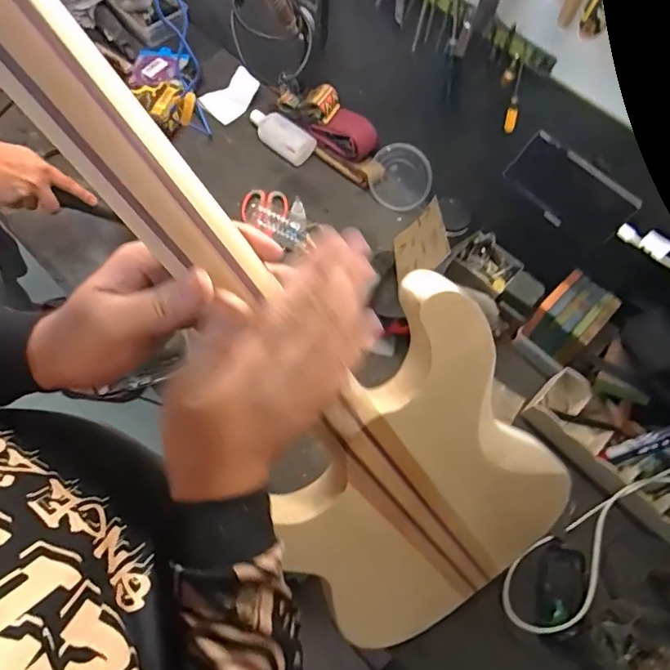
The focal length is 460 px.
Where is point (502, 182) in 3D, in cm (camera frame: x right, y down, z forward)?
(25.0, -22.7, 69.2)

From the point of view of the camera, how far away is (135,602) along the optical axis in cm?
27.0

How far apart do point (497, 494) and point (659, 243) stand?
0.374m

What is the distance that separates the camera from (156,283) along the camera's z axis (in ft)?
0.911

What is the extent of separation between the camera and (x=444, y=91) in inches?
27.10

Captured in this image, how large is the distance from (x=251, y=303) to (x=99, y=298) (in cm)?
8.7

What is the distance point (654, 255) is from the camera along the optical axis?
581 mm

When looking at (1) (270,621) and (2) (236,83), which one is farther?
(2) (236,83)

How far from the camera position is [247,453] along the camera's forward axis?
0.951 ft

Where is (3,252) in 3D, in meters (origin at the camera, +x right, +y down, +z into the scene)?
(-0.722, -0.179, 1.013)

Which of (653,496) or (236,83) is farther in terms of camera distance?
(236,83)

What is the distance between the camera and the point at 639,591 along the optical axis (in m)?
0.646

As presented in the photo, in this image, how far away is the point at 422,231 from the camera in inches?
30.36

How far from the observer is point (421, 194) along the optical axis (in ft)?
2.784

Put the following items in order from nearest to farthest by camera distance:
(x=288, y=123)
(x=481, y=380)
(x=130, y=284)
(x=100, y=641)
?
(x=100, y=641) → (x=130, y=284) → (x=481, y=380) → (x=288, y=123)

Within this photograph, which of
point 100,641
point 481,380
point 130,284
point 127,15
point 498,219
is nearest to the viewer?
point 100,641

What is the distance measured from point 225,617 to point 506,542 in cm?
39.2

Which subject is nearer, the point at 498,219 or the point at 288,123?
the point at 498,219

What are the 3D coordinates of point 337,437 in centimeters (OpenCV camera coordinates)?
(0.2, 8.1, 36.5)

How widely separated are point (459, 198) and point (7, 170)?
26.66 inches

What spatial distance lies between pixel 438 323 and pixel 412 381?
2.22 inches

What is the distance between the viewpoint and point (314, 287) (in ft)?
0.964

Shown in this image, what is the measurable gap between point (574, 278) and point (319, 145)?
52.8cm
